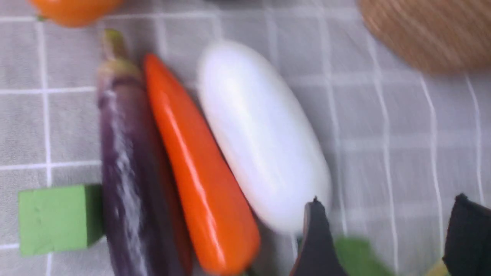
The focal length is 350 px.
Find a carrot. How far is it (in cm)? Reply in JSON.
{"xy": [196, 173], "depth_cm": 22.1}
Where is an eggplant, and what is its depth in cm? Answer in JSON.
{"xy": [123, 173], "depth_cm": 20.6}
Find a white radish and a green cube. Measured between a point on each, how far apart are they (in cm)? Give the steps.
White radish: pixel (261, 134), depth ≈ 22.5 cm
Green cube: pixel (53, 218), depth ≈ 20.6 cm
Gap across the image ≈ 13.3 cm
Depth gap = 22.5 - 20.6 = 1.9 cm
Distance = √(gap across the image² + depth gap²) = √(13.3² + 1.9²) = 13.4 cm
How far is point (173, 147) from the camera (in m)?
0.225
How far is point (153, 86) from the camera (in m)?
0.233
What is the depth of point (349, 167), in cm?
28.1
